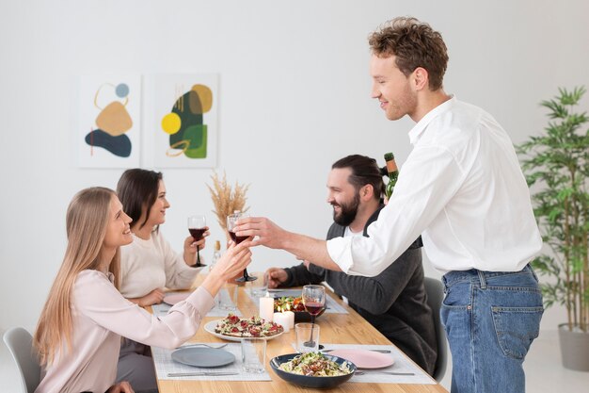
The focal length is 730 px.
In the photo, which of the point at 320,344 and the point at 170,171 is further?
the point at 170,171

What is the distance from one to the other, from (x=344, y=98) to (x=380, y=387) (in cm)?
394

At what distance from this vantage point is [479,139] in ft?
6.76

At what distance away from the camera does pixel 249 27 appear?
18.4 ft

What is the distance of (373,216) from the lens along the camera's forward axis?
3.39m

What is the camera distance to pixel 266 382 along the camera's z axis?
2.05 meters

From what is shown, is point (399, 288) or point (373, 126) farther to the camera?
point (373, 126)

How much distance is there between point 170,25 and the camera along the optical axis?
5543 mm

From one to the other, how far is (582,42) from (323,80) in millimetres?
2157

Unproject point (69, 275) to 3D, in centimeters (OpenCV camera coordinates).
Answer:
(-72, 25, 234)

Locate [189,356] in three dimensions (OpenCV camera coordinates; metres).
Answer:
(-0.33, 0.50, 2.27)

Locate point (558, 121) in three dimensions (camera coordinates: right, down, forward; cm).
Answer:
(214, -61, 589)

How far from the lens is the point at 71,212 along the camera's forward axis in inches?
96.4

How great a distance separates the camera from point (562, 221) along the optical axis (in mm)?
5762

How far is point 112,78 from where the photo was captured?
550cm

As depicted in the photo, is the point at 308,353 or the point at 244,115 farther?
the point at 244,115

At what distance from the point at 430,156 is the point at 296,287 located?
1728 mm

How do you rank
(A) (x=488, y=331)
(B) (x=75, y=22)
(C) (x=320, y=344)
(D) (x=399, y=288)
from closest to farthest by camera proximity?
(A) (x=488, y=331) < (C) (x=320, y=344) < (D) (x=399, y=288) < (B) (x=75, y=22)

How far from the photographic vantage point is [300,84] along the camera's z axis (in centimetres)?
568

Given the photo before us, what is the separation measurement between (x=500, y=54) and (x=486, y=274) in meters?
4.16

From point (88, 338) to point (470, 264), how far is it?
1.22 meters

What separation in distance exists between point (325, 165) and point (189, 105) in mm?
1147

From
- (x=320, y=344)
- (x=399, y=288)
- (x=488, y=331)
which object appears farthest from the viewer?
(x=399, y=288)
